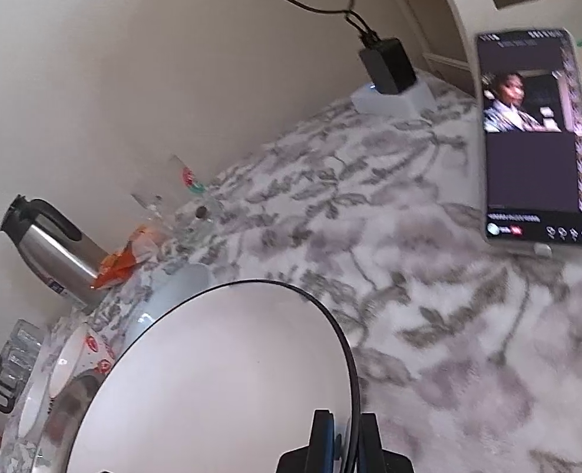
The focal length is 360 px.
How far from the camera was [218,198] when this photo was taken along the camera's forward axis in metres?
0.567

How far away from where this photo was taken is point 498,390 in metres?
0.150

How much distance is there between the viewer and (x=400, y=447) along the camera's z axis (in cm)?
15.9

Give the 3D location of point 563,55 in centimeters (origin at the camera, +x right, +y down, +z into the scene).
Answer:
(16.8, -13.7, 17.0)

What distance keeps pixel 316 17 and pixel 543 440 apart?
0.642 m

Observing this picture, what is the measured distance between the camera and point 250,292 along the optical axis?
0.185 m

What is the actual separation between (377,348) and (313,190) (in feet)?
0.743

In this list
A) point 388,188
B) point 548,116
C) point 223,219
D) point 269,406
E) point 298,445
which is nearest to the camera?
point 298,445

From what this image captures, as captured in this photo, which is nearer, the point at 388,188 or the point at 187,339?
the point at 187,339

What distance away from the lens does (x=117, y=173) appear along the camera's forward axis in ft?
2.177

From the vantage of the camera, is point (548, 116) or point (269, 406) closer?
point (269, 406)

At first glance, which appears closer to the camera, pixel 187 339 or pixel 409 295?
pixel 187 339

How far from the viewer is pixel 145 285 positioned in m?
0.515

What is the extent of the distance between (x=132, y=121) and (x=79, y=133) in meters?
0.119

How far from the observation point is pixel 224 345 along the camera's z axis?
0.187 metres

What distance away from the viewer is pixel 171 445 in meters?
0.166

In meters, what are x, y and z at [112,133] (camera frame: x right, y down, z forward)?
(-0.342, -0.216, 0.624)

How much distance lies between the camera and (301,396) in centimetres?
14.0

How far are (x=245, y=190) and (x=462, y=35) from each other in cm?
34.6

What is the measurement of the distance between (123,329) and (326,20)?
58.3cm

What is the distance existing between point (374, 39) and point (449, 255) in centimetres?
29.1

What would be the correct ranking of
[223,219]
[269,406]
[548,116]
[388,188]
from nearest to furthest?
[269,406], [548,116], [388,188], [223,219]

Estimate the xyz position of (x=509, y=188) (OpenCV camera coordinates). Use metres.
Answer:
(0.133, -0.037, 0.197)
